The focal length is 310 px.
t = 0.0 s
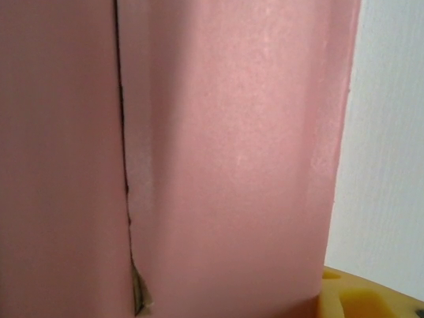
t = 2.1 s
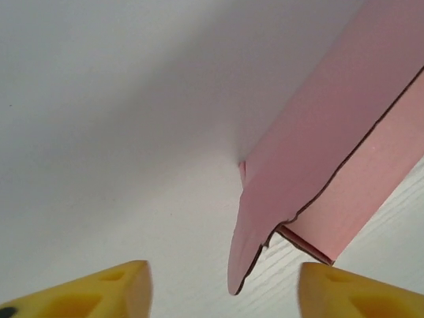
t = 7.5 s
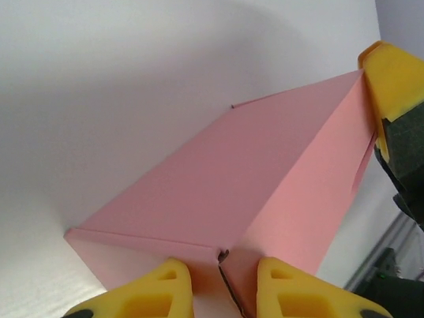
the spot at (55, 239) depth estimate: 13.7 centimetres.
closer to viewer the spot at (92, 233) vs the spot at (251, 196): The spot at (251, 196).
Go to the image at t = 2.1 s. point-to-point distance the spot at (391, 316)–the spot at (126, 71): 19.8 centimetres.
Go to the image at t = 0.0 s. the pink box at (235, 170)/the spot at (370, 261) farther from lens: The spot at (370, 261).
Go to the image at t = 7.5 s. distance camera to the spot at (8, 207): 12.5 centimetres.
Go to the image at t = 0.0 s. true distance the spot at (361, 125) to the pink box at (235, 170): 13.9 centimetres.
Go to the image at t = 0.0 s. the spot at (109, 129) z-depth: 4.8 centimetres.
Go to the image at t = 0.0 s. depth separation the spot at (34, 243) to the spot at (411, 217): 13.4 centimetres.
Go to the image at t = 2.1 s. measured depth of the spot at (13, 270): 23.3 centimetres.
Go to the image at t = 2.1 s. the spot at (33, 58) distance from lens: 21.3 centimetres.
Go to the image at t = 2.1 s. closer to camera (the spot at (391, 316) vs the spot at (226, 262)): The spot at (391, 316).
